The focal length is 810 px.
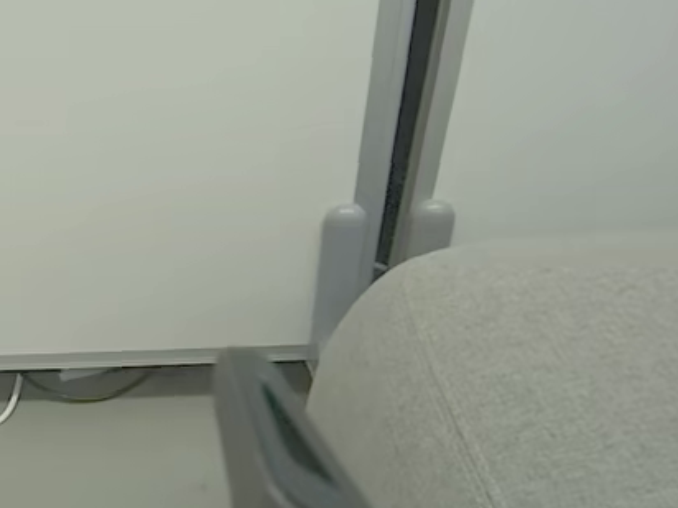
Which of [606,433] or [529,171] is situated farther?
[529,171]

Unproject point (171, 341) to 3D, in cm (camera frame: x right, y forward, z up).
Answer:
(-17.0, 84.3, -9.0)

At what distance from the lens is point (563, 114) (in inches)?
32.13

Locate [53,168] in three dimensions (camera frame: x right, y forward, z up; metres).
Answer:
(-0.256, 0.717, 0.083)

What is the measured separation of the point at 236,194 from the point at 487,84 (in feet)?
0.761

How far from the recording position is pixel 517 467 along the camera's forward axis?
0.366 metres

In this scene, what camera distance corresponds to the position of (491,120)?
31.63 inches

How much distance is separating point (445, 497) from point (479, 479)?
1.7cm

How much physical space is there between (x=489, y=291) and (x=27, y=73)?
0.429 metres

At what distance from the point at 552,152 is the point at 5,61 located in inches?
19.60

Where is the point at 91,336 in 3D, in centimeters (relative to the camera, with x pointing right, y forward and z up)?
(-25.2, 81.7, -8.4)

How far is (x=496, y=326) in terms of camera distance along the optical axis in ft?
1.482

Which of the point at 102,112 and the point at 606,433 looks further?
the point at 102,112

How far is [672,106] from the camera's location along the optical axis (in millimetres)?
835

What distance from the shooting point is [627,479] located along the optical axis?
35.1 cm

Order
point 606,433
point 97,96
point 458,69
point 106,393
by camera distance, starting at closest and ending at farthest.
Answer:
point 606,433 < point 97,96 < point 458,69 < point 106,393

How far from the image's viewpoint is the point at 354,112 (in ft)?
2.517

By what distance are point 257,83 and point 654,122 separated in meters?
0.355

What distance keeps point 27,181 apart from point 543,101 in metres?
0.463

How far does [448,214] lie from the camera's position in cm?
83.8

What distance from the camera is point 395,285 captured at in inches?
20.69

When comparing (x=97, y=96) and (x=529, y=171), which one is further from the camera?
(x=529, y=171)

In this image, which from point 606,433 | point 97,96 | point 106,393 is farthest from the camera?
point 106,393
